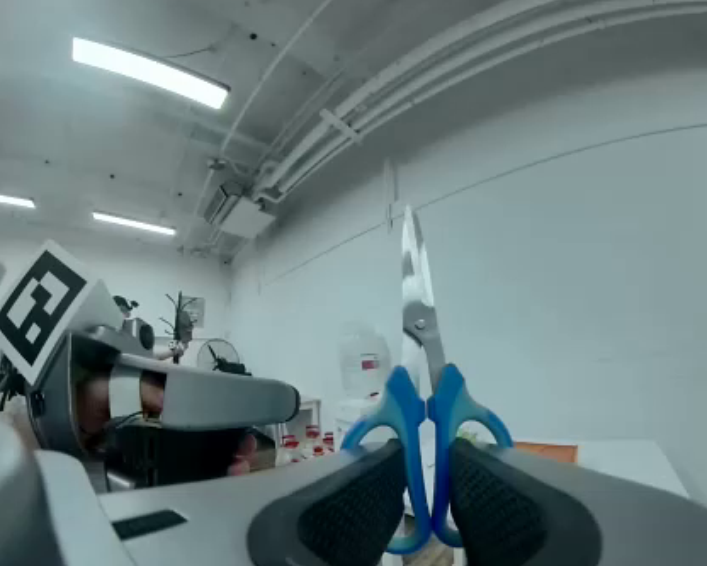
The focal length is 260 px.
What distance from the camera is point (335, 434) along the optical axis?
1.548 meters

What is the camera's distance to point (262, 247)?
156.91 inches

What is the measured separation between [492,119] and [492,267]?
1.050 meters

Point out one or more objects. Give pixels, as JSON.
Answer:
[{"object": "scissors", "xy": [418, 373]}]

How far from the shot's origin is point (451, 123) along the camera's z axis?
5.507 ft

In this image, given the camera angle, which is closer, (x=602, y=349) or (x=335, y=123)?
(x=602, y=349)

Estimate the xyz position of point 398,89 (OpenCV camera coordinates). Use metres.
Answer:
(0.227, -1.297, 1.518)

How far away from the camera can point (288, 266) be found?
317.6cm

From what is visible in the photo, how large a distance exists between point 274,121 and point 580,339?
3.037 m

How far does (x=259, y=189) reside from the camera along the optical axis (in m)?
2.841

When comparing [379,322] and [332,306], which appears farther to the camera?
[332,306]

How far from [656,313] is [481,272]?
0.895 metres

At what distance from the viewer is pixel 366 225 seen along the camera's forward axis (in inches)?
85.12

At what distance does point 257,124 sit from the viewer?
2475 mm

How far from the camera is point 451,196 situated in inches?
61.20

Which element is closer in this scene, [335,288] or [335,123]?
[335,123]

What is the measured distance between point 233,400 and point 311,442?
2.013 meters

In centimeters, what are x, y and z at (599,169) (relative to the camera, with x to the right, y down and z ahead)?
(116.5, -62.9, 86.6)
